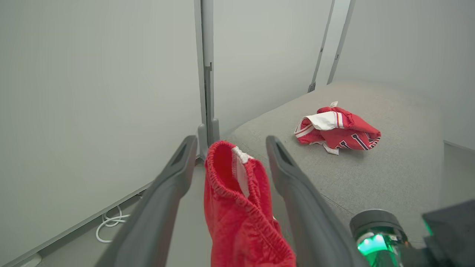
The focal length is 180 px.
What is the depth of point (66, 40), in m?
0.392
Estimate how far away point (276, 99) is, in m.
1.188
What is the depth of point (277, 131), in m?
0.555
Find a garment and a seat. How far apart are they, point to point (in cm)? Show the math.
Garment: at (337, 130), depth ≈ 44.5 cm
Seat: at (371, 181), depth ≈ 38.9 cm
Offset in the image plane ≈ 12.1 cm
Depth offset = 44.5 - 38.9 = 5.6 cm
Total distance = √(offset in the image plane² + depth offset²) = √(12.1² + 5.6²) = 13.3 cm
